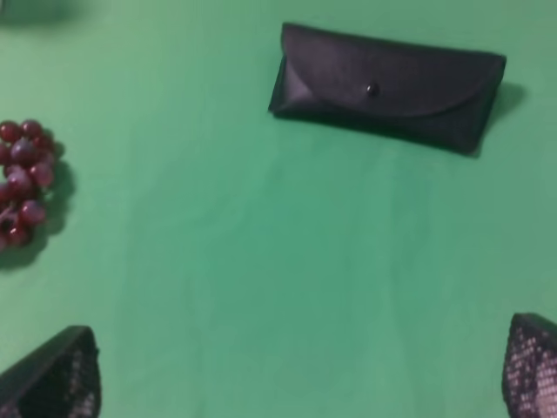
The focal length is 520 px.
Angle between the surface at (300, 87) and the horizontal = 35°
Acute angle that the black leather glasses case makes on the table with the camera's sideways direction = 18°
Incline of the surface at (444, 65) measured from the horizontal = 15°
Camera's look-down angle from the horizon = 62°
